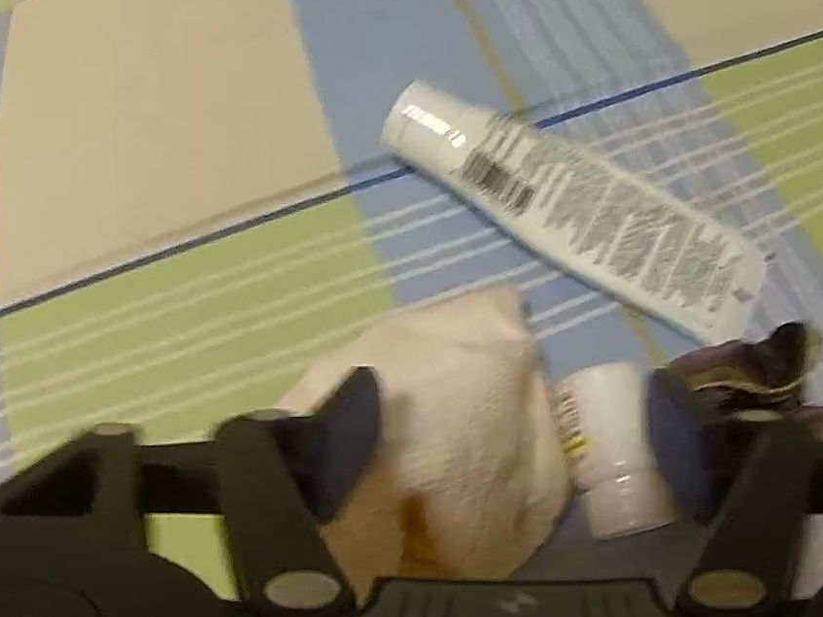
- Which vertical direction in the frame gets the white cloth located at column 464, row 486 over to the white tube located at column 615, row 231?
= up
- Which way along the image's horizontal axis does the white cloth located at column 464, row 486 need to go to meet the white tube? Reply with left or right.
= right
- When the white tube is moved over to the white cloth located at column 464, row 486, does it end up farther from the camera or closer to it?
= closer
